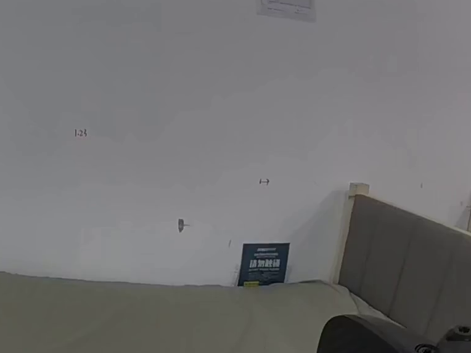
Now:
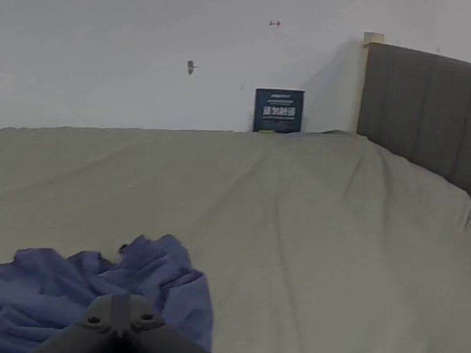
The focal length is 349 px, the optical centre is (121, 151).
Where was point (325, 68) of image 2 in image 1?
[311, 218]
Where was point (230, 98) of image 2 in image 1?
[218, 253]
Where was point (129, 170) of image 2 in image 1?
[120, 344]
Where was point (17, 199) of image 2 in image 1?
out of view
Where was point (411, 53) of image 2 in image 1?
[394, 211]
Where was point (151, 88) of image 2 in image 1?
[141, 243]
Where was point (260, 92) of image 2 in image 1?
[247, 247]
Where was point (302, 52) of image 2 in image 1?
[289, 206]
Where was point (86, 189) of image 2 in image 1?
out of view
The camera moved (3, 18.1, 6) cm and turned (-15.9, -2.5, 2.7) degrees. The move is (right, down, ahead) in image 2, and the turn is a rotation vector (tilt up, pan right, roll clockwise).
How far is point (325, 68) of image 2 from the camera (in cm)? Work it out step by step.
Same point in image 1: (311, 218)
Lens distortion: too large to triangulate
Depth by eye ≈ 103.0 cm
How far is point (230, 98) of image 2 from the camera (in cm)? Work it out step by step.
Same point in image 1: (218, 253)
Lens distortion: too large to triangulate
Depth by eye ≈ 109.8 cm
